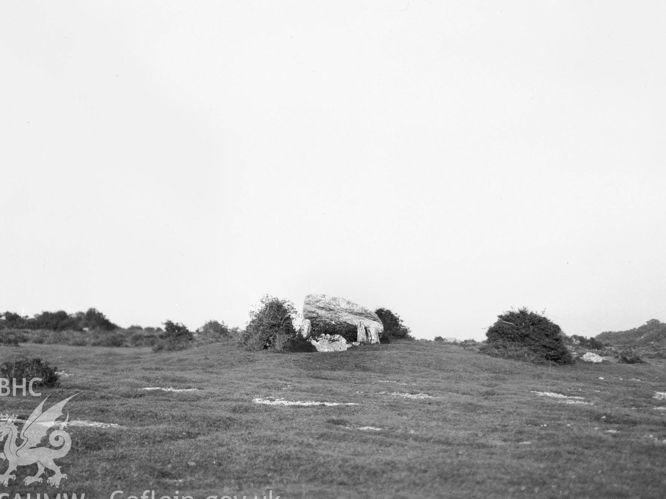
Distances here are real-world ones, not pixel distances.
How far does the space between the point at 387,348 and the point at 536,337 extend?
34.1ft

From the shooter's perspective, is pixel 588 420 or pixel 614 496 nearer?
pixel 614 496

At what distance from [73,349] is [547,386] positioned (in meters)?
37.0

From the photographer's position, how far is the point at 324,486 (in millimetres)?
8902

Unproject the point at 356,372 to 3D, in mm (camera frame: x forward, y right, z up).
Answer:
(25509, 1211, -6495)

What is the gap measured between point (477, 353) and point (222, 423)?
22.3 metres

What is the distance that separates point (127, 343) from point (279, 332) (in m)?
23.8

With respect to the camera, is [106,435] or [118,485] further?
[106,435]

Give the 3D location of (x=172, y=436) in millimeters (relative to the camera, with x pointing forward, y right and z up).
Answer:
(12412, -4098, -4788)

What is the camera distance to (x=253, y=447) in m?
11.3

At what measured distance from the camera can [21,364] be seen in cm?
1945

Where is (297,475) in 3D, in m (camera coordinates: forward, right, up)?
(9.50, -0.69, -4.44)

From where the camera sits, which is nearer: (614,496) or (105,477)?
(614,496)

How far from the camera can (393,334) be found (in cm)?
4076

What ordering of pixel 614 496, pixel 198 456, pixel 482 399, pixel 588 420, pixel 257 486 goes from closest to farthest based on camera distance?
pixel 614 496
pixel 257 486
pixel 198 456
pixel 588 420
pixel 482 399

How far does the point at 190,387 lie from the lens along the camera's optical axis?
20613mm

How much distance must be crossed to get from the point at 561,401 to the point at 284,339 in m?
21.1

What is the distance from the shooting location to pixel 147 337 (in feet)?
185

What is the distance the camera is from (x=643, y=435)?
11112 millimetres

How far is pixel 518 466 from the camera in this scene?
926 cm

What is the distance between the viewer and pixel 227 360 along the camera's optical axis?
3025 cm

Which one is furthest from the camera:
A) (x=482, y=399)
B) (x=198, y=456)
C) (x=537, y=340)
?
(x=537, y=340)

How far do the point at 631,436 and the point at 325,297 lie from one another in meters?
27.1
